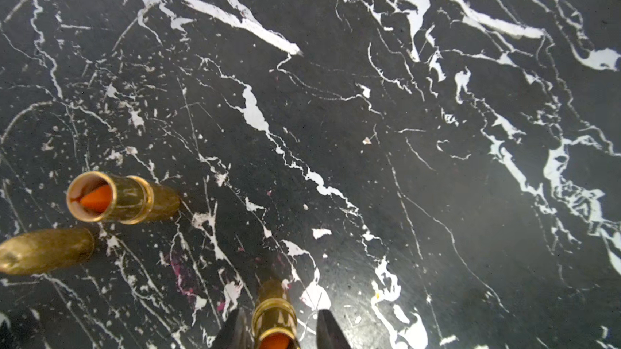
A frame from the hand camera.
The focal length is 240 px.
the gold cap at column 45, row 250 offset from gripper (L/R) = 107 millimeters left.
the gold cap at column 45, row 250 distance along gripper axis = 23 millimeters.
